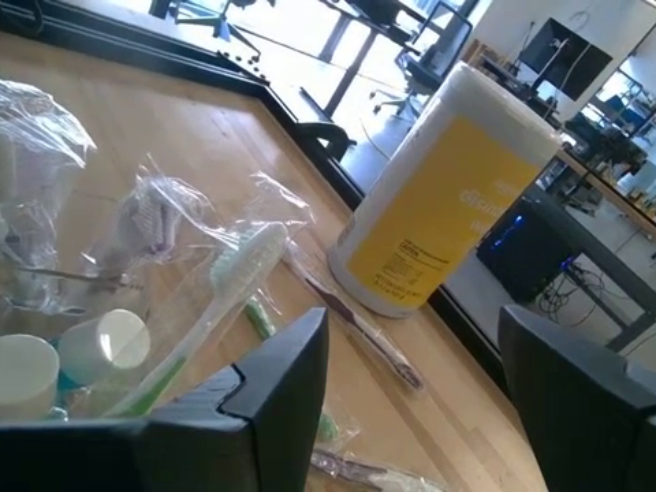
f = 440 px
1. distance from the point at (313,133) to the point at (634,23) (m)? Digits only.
4.974
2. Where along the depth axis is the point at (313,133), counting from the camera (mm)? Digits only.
611
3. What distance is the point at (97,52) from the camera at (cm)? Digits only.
50.6
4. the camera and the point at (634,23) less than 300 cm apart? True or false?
False.
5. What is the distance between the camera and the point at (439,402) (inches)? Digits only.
14.0
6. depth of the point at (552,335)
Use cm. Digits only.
8.1
